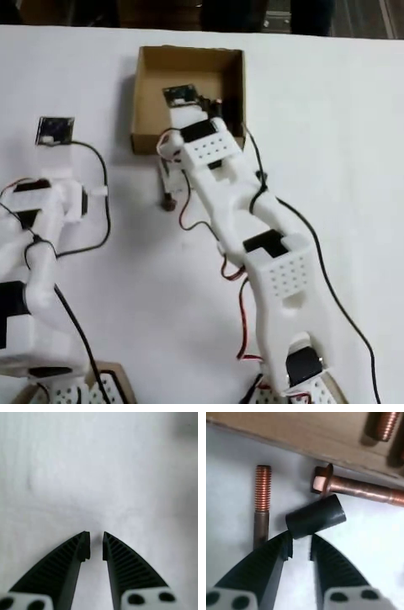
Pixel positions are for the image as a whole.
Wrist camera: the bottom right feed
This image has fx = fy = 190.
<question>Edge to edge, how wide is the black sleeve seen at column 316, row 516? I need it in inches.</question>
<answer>The black sleeve seen at column 316, row 516: about 0.7 inches.</answer>
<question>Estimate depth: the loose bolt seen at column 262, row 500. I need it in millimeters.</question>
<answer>It's about 116 millimeters away.</answer>
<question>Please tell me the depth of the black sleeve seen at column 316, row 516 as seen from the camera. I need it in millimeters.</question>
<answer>It's roughly 116 millimeters from the lens.</answer>
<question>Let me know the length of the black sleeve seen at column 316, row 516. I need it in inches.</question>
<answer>I'd put the black sleeve seen at column 316, row 516 at 1.5 inches.</answer>
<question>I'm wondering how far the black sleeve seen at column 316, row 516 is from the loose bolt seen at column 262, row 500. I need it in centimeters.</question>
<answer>Around 3.5 centimeters, point to point.</answer>
